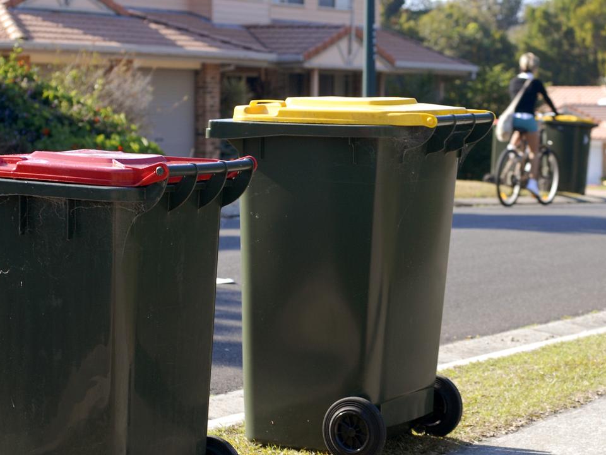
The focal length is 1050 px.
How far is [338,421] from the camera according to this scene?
4185 millimetres

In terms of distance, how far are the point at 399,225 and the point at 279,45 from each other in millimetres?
21726

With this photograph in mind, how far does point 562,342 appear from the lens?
22.0 ft

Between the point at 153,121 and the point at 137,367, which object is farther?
the point at 153,121

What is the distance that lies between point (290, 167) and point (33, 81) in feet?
44.0

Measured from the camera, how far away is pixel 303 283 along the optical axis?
426 cm

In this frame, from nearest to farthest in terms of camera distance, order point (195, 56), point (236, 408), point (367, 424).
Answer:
point (367, 424) → point (236, 408) → point (195, 56)

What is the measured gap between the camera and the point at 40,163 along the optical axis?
3.45 meters

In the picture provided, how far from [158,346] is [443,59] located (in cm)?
2704

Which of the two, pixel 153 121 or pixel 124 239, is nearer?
pixel 124 239

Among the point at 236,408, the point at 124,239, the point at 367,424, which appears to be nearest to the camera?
the point at 124,239

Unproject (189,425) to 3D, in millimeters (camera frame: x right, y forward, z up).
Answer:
(-404, 3777, -706)

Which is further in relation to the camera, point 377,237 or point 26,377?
point 377,237

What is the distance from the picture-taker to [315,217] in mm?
4235

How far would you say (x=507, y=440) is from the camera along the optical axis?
467cm

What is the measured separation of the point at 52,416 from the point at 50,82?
14.5 meters

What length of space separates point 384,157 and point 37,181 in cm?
141

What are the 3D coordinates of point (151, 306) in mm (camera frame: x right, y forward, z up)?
(-505, 3538, -262)

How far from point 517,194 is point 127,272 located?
12.0m

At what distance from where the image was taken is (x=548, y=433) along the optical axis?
4.78m

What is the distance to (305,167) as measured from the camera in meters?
4.26

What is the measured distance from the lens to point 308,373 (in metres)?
4.31

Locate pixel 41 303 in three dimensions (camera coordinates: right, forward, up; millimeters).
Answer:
(-848, 3448, -245)
